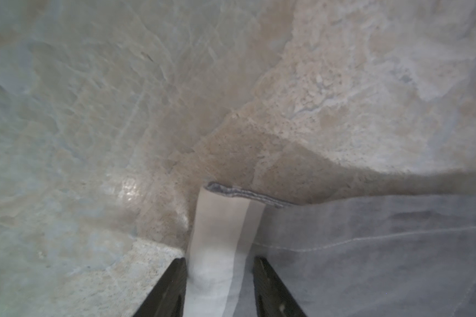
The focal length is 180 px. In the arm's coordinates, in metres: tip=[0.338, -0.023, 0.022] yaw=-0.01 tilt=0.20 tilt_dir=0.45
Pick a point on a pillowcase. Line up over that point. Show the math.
Pillowcase: pixel (364, 258)
Spot straight below the gripper: (224, 259)
Offset right in the picture ~ 0.079 m
Offset up in the picture ~ -0.006 m
Picture right, in the arm's axes = (cos(yaw), sin(yaw)) = (cos(-0.01), sin(-0.01)) = (1.000, -0.010)
Picture up, in the arm's axes = (-sin(yaw), cos(yaw)) = (0.010, 1.000)
Move = offset right * picture right + offset up * picture up = 0.079 * (1.000, -0.010) + (-0.006) * (0.010, 1.000) = (0.079, -0.007) m
New position = tip + move = (0.338, -0.023) + (0.079, -0.007) = (0.417, -0.030) m
Distance to move = sqrt(0.079**2 + (-0.007)**2) = 0.079 m
Lined up before the move (within 0.02 m)? 0.079 >= 0.02, so no
